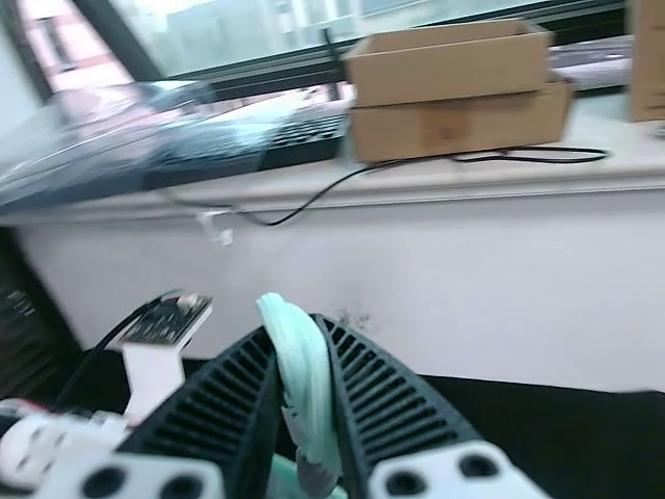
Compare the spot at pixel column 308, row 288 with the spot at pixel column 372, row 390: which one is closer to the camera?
The spot at pixel column 372, row 390.
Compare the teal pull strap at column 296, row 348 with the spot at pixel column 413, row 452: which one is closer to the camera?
The spot at pixel column 413, row 452.
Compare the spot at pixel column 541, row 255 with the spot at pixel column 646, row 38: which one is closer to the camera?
The spot at pixel column 646, row 38.
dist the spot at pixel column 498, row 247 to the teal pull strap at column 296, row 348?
34.7 cm.
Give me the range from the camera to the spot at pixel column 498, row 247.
42.1 cm.
